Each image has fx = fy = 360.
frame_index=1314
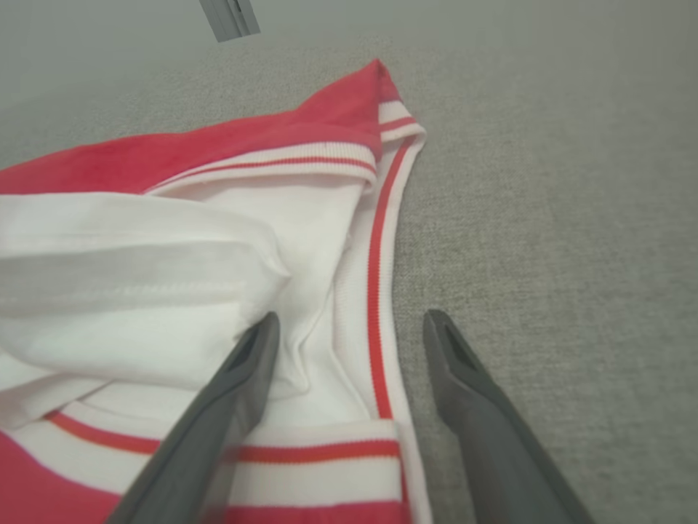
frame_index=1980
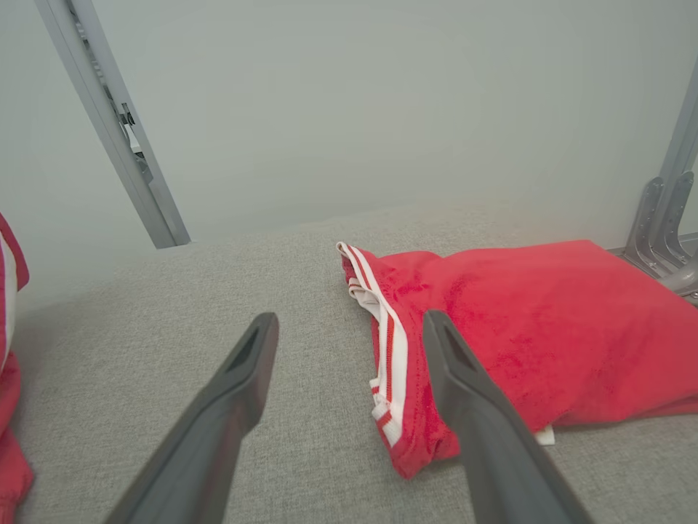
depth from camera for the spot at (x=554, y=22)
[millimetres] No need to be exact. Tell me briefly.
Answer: Estimated at 575 millimeters.
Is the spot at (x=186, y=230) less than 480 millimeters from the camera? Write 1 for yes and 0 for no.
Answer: 0
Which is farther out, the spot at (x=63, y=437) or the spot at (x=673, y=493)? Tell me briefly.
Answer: The spot at (x=63, y=437), I'd say.
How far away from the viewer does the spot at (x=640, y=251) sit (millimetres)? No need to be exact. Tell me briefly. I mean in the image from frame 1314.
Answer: Maybe 103 millimeters.
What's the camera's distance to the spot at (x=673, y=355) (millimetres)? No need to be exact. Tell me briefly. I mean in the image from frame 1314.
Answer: Close to 85 millimeters.
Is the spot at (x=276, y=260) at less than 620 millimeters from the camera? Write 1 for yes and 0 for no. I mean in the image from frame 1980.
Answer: 1
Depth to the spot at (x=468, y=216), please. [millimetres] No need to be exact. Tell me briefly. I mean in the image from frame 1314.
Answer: That's 123 millimeters.
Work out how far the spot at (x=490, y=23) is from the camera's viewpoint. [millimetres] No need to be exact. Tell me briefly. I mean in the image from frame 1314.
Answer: Somewhere near 227 millimeters.
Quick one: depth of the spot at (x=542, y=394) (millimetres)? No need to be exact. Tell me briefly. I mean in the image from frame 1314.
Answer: Somewhere near 89 millimeters.
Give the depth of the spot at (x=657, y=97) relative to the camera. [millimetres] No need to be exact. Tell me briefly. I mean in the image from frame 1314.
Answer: The depth is 144 millimeters.
